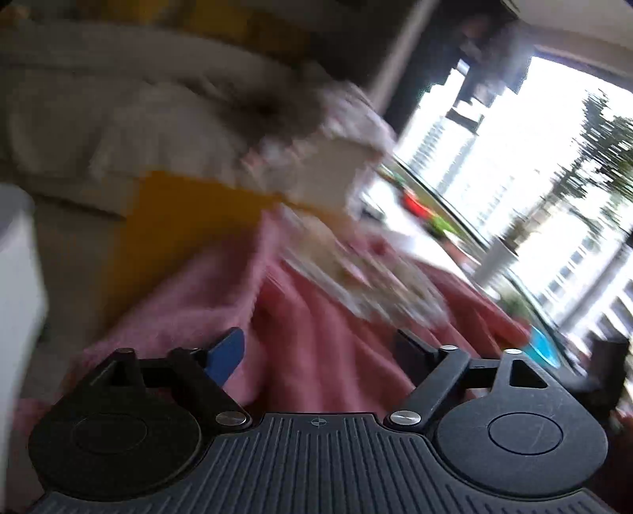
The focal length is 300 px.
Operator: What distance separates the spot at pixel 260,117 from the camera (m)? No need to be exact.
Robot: 1.11 m
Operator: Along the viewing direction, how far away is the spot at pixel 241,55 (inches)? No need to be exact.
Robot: 45 in
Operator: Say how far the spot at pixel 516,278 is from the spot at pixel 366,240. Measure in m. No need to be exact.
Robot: 1.99 m
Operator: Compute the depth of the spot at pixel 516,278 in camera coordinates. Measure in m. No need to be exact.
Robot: 1.83 m
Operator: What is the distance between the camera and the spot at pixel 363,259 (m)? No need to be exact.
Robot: 0.37 m
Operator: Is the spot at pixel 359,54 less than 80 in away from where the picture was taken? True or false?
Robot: true
